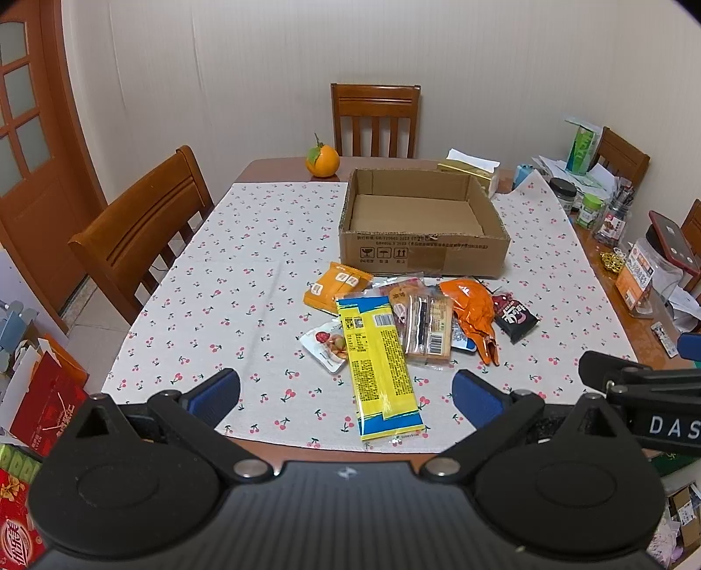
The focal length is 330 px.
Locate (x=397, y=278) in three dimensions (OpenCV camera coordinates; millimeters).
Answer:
(75, -25, 483)

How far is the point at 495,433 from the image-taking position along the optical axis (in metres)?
0.070

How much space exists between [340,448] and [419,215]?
452 millimetres

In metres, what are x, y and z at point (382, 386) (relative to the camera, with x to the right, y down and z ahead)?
(0.039, 0.097, 0.338)

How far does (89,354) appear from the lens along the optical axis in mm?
1271

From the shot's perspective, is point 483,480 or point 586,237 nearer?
point 483,480

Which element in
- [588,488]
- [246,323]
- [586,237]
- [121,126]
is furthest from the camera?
[121,126]

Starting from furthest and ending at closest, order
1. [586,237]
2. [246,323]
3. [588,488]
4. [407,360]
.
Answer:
[586,237], [246,323], [407,360], [588,488]

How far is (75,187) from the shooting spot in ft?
4.626

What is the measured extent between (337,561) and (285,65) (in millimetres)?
1586

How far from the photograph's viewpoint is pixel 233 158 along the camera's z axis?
152.2cm

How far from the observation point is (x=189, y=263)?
1.735 feet

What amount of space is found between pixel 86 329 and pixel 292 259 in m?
1.627

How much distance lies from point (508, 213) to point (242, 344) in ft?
1.935

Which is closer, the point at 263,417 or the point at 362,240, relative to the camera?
the point at 263,417

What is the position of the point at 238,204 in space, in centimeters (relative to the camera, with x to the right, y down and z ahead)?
(-23.9, -19.9, 67.3)

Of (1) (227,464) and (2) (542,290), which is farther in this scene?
(2) (542,290)

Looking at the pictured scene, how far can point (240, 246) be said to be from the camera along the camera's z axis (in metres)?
0.560

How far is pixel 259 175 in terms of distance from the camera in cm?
78.3

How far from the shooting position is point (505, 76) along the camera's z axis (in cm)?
110.9

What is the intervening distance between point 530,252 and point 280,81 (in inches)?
51.39

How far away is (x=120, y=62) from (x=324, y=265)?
176.9 centimetres

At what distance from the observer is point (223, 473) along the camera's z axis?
58mm
